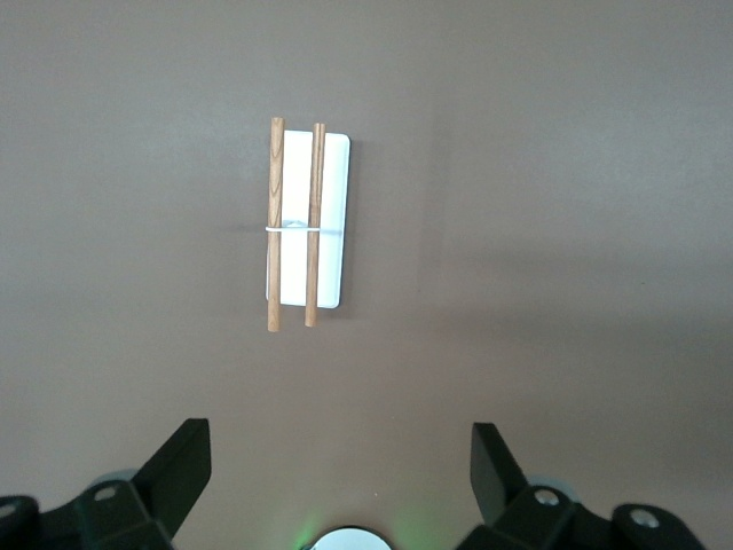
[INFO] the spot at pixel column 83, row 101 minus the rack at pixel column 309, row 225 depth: 8.0cm
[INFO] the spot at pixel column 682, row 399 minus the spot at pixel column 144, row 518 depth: 55.2cm
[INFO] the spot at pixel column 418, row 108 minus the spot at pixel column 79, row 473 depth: -13.4cm
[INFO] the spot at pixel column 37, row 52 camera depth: 59.3cm
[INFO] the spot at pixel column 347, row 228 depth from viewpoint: 62.2cm
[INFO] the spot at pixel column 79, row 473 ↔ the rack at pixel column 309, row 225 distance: 58.9cm
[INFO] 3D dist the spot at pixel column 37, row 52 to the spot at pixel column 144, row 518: 73.3cm
